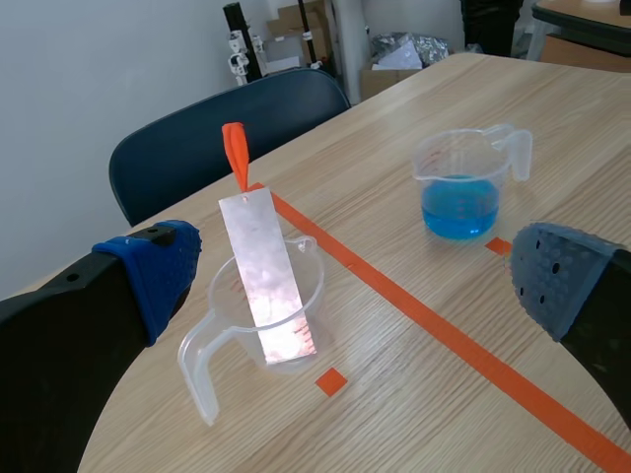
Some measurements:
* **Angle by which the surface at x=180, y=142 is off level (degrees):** 54
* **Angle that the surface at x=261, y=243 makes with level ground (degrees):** 55
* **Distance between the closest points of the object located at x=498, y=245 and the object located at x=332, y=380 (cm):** 19.8
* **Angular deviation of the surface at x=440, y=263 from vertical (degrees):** 90
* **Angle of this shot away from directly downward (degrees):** 50
